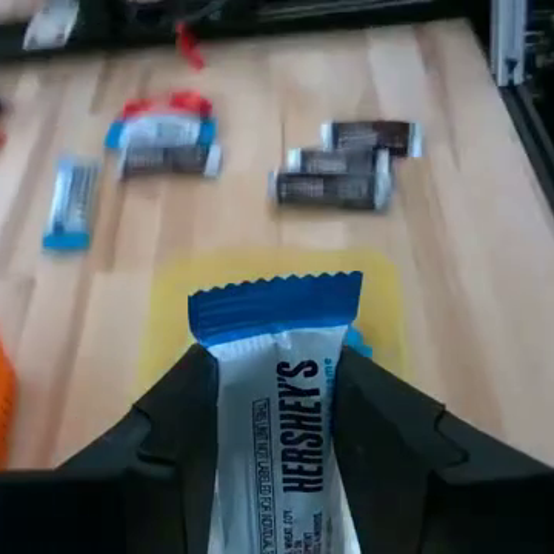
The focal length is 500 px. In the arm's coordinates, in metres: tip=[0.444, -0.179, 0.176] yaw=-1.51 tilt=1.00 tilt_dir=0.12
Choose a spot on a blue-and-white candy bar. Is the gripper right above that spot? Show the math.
Blue-and-white candy bar: at (274, 370)
Spot straight below the gripper: (275, 368)
Offset right in the picture: about 0.000 m
Offset up in the picture: about -0.006 m
Picture right, in the arm's axes = (cos(yaw), sin(yaw)) = (cos(-1.51), sin(-1.51)) = (0.061, -0.998)
Picture up, in the arm's axes = (-sin(yaw), cos(yaw)) = (0.998, 0.061)
Move = offset right * picture right + offset up * picture up = 0.000 * (0.061, -0.998) + (-0.006) * (0.998, 0.061) = (-0.006, 0.000) m
Target = tip + move = (0.444, -0.179) + (-0.006, 0.000) = (0.438, -0.179) m
Length of the move = sqrt((-0.006)^2 + 0.000^2) = 0.006 m
Lined up (within 0.02 m)? 0.006 < 0.02, so yes
